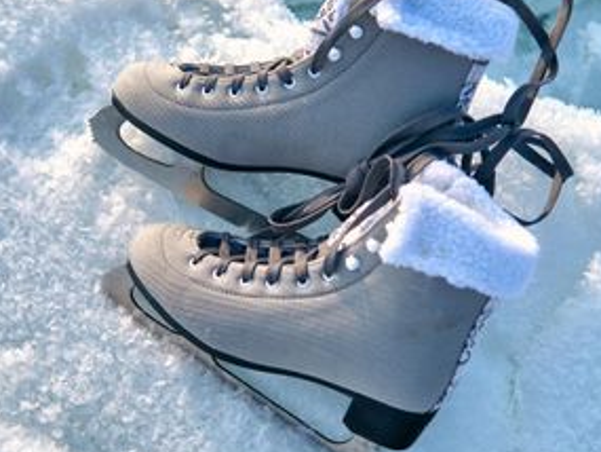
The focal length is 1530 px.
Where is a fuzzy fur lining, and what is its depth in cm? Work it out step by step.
Pixel: (458, 235)
Edges: (399, 201), (530, 275)
Span in the image = sqrt((530 - 399)**2 + (275 - 201)**2) = 150 px
Physical span ~ 10.2 cm
Distance from the camera = focal length * physical span / span in the image = 1530 * 10.2 / 150 = 104.0 cm
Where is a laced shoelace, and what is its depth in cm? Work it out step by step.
Pixel: (416, 148)
Edges: (218, 275), (572, 1)
Span in the image = sqrt((572 - 218)**2 + (275 - 1)**2) = 448 px
Physical span ~ 32.2 cm
Distance from the camera = focal length * physical span / span in the image = 1530 * 32.2 / 448 = 110.0 cm
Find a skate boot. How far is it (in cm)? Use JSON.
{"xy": [323, 83], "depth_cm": 113.2}
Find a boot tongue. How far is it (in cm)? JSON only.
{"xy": [338, 3], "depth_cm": 112.2}
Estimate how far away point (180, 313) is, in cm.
112.4
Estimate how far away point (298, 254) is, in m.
1.115
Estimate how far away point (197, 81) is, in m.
1.158
